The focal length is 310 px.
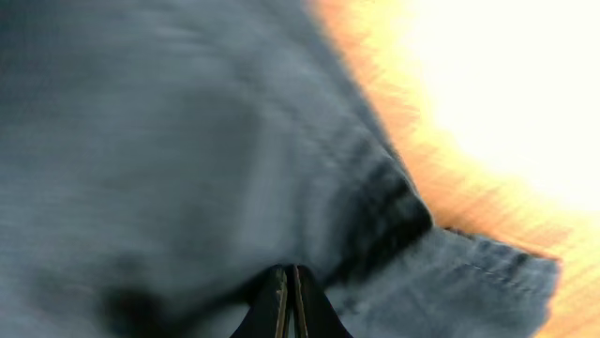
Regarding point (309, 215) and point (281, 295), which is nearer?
point (281, 295)

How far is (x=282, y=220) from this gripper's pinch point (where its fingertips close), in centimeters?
1.9

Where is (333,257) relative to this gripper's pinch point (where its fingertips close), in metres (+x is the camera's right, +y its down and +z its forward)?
(0.013, -0.004, 0.009)

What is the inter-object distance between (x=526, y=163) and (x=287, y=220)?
0.078 metres

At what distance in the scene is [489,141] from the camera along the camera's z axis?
90 millimetres

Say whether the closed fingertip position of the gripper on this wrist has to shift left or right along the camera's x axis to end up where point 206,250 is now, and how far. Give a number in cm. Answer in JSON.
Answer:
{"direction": "left", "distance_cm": 3.0}

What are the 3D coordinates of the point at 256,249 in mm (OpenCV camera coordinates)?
(-14, 27, 101)

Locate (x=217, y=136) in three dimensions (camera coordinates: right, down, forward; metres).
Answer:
(-0.024, -0.009, 0.090)

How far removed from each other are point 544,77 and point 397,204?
0.176 ft

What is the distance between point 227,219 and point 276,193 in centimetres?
1.8

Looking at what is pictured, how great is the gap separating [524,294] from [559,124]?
0.062m

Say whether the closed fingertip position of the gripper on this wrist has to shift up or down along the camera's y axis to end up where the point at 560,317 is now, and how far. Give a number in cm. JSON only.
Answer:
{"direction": "down", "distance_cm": 2.7}

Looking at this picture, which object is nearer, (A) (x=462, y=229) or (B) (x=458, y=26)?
(B) (x=458, y=26)

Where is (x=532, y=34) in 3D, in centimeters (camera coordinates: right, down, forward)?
(6.2, -3.5, 7.9)

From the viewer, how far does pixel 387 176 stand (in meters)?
0.092

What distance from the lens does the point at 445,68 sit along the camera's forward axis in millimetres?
79

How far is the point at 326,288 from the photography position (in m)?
0.108

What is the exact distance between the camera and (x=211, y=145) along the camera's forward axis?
9.1 centimetres

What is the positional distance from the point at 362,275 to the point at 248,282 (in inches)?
1.54

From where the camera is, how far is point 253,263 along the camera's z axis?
10.3cm

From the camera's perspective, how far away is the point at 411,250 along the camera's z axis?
0.328 ft

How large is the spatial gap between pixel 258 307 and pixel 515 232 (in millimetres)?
94

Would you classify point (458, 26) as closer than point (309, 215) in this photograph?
Yes

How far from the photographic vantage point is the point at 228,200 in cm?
9.6

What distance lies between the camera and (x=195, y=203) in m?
0.096
